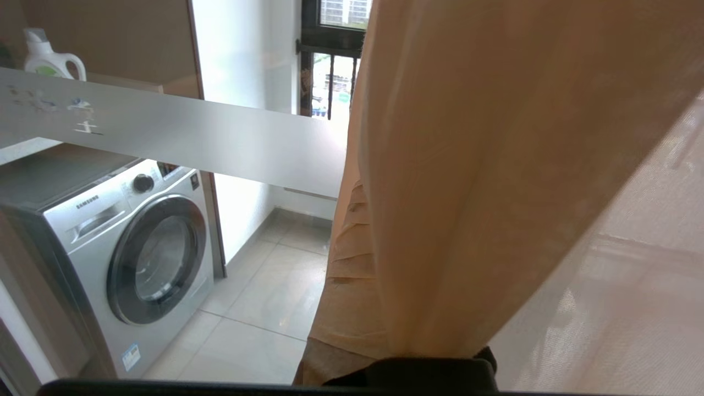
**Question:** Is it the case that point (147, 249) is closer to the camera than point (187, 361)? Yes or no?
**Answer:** yes

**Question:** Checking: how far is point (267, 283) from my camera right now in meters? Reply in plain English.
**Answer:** Looks like 1.66 m.

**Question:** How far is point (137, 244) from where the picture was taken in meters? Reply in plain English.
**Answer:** It's about 1.08 m away.

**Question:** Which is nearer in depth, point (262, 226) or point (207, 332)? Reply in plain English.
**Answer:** That's point (207, 332).

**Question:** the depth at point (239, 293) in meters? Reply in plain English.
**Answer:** Maybe 1.61 m.

